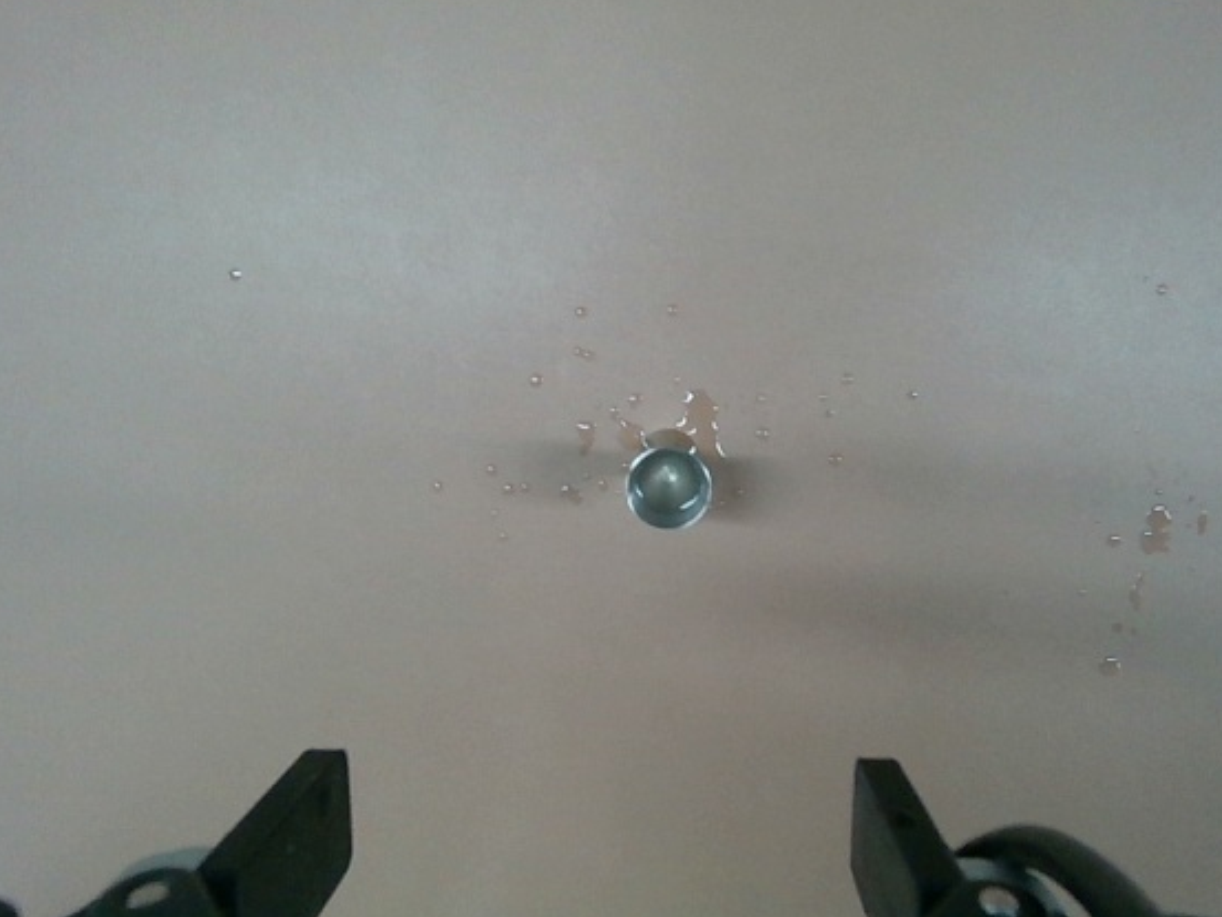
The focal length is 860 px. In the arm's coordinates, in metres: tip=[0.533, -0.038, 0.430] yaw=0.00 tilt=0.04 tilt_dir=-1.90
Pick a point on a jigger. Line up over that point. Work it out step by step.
Jigger: at (666, 487)
Going straight down, the gripper lands at: (645, 515)
Gap right in the picture ≈ 0.012 m
Gap up in the picture ≈ 0.015 m
Picture right, in the arm's axes = (cos(yaw), sin(yaw)) = (cos(0.00), sin(0.00)) = (1.000, 0.000)
Picture up, in the arm's axes = (-sin(yaw), cos(yaw)) = (0.000, 1.000)
Move = gap right · picture right + gap up · picture up = 0.012 · (1.000, 0.000) + 0.015 · (0.000, 1.000) = (0.012, 0.015) m
Target = tip + move = (0.533, -0.038) + (0.012, 0.015) = (0.545, -0.023) m
Distance to move = √(0.012² + 0.015²) = 0.019 m
Lined up before moving (within 0.02 m)? 0.019 < 0.02, so yes
